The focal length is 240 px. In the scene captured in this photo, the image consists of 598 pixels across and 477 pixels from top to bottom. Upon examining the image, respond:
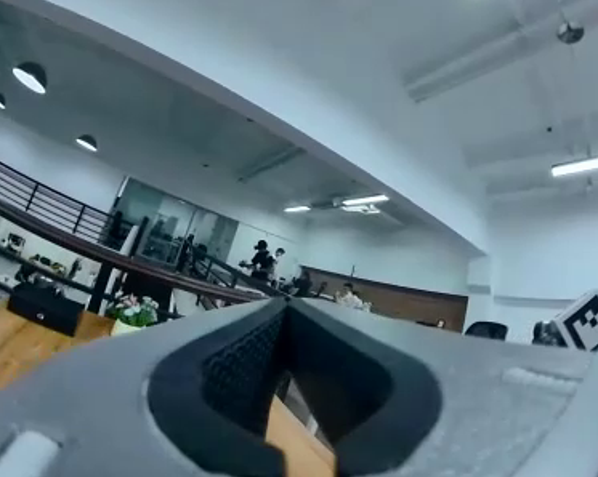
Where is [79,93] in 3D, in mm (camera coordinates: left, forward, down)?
(4966, 3581, -2965)

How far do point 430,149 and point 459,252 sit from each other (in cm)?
254.4

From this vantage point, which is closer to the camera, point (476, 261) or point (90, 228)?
point (476, 261)

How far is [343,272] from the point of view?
5959 mm

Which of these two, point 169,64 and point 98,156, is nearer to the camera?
point 169,64

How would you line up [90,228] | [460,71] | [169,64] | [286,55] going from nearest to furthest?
[169,64]
[286,55]
[460,71]
[90,228]

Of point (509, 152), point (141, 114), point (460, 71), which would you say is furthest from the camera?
point (141, 114)

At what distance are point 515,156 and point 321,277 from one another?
15.629ft

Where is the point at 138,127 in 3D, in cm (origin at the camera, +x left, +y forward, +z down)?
(396.7, 482.4, -257.5)

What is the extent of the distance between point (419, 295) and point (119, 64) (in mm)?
7118

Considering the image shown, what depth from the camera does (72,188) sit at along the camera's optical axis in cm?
445.7

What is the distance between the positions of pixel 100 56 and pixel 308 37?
3938mm

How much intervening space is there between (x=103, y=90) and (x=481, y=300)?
27.223 feet

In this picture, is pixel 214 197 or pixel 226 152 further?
pixel 214 197

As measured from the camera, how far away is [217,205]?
6.12 metres

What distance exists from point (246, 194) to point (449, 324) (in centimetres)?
557.3

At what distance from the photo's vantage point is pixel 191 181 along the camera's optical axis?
5.70m

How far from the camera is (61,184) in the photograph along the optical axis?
168.50 inches

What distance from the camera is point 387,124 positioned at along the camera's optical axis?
7.060ft

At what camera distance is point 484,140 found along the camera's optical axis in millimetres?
2775

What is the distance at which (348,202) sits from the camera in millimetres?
4873

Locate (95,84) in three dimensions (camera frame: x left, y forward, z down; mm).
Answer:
(4252, 3379, -2964)

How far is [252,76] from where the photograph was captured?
4.478 ft
